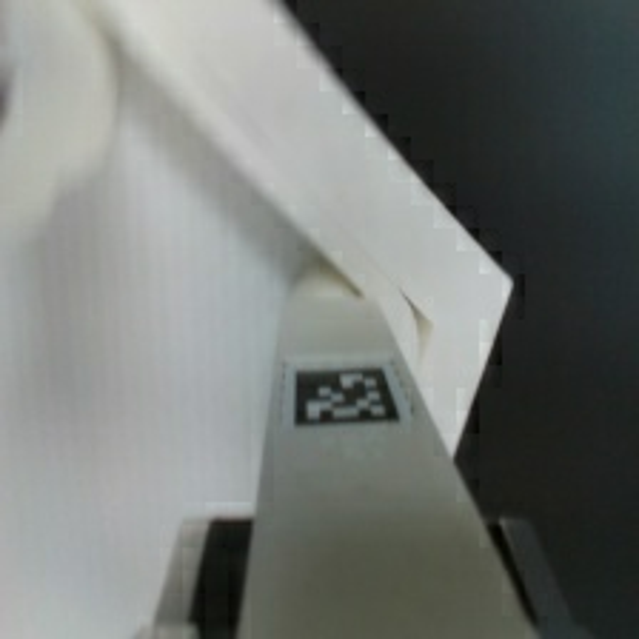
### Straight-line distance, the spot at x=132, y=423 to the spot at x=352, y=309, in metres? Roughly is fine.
Somewhere around 0.09 m.

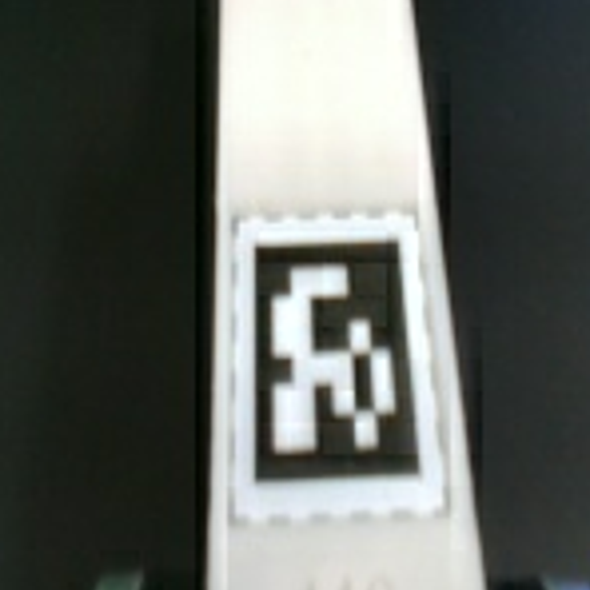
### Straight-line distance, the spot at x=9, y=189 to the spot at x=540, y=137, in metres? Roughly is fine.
Somewhere around 0.13 m.

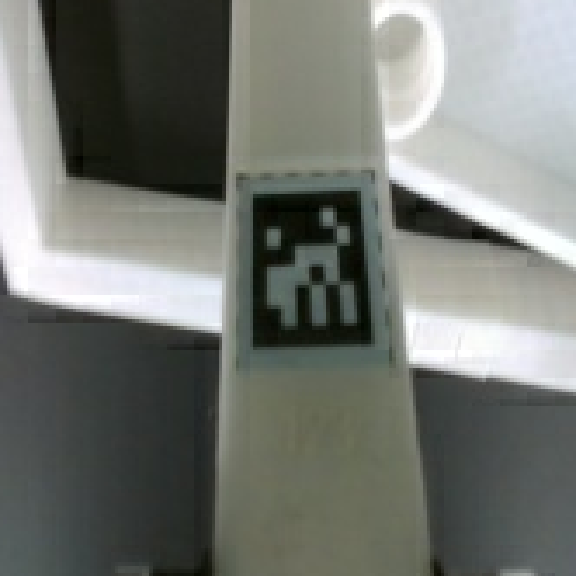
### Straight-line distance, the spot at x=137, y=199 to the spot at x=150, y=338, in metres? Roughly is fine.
Somewhere around 0.06 m.

